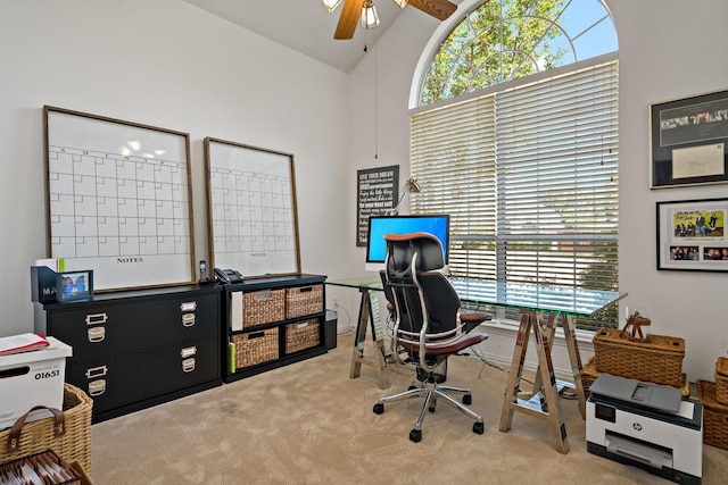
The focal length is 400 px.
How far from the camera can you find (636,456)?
184cm

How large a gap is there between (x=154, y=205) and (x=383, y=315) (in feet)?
7.87

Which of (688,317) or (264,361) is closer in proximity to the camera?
(688,317)

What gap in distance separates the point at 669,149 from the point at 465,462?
7.61 ft

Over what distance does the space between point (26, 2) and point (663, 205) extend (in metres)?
4.25

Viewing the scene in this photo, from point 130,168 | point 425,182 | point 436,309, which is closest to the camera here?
point 436,309

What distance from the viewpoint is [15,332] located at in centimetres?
243

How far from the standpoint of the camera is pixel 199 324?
2816mm

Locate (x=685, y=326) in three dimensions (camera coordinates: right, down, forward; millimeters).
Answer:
(2035, 533, 2525)

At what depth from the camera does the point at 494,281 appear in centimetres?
345

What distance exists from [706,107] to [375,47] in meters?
2.99

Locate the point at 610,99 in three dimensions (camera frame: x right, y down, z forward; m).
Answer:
(1.77, -1.03, 2.87)

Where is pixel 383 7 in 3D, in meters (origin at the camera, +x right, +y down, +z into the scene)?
(0.19, -2.30, 3.90)

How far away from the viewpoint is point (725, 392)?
2.01 meters

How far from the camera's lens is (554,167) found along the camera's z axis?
10.3 feet

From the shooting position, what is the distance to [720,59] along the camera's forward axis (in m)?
2.42

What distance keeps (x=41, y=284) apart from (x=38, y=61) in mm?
1434

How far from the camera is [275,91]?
153 inches

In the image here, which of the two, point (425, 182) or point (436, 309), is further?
point (425, 182)

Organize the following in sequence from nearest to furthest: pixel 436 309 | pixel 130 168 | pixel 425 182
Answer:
pixel 436 309, pixel 130 168, pixel 425 182

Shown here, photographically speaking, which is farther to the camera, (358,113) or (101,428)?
(358,113)

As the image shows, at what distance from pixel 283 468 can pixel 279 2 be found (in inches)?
141

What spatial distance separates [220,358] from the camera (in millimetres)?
2934
